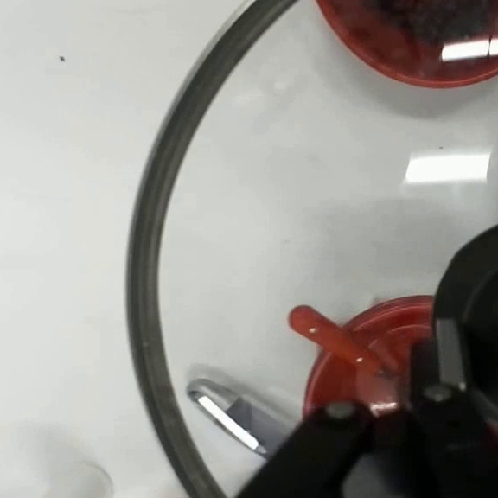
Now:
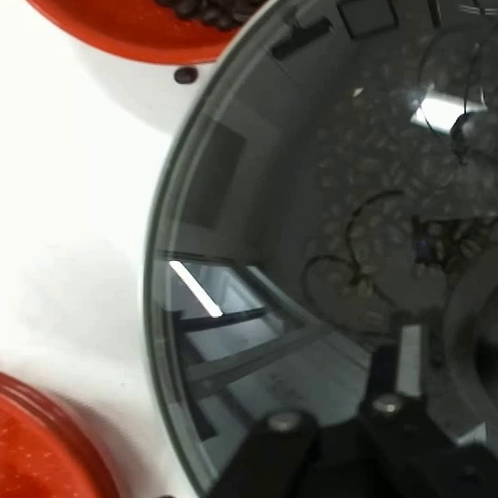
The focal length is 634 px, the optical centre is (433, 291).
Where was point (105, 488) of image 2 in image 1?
out of view
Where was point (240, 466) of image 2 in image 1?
on the gripper
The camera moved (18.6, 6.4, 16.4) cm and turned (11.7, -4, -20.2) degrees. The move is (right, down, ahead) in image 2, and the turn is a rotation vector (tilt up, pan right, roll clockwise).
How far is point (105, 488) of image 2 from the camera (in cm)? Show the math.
In image 1: out of view, so can't triangulate
Depth ≈ 26.1 cm
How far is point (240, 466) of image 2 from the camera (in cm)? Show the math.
In image 1: it moves with the camera, so can't triangulate
Depth ≈ 10.3 cm
